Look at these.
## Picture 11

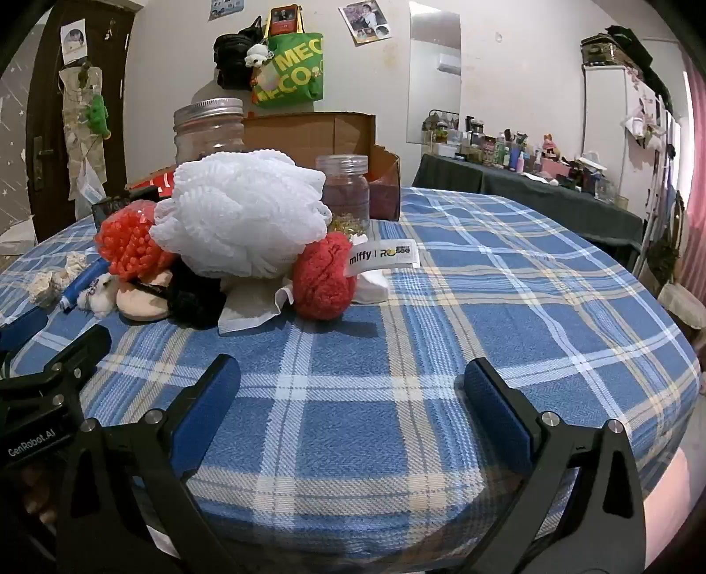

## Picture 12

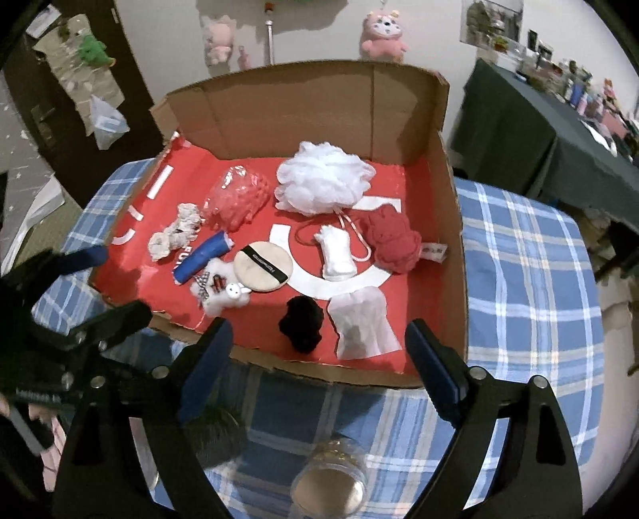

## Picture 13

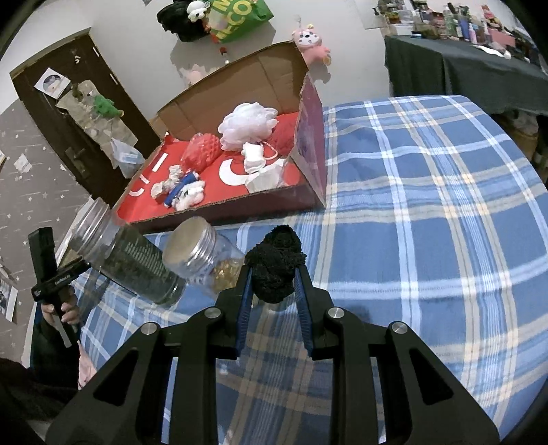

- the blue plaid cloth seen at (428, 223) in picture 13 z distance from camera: 13.7 cm
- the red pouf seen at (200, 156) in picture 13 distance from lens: 33.6 cm
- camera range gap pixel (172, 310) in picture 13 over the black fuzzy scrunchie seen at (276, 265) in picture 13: 7.7 cm
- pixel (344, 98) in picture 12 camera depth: 23.8 cm
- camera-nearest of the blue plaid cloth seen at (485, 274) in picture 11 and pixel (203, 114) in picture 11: pixel (203, 114) in picture 11
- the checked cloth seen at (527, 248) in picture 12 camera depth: 22.0 cm
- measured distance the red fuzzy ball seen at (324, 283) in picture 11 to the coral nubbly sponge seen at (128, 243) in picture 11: 13.2 cm
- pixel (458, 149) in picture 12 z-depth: 103.7 cm
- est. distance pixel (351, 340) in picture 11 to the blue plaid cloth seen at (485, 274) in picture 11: 13.0 cm
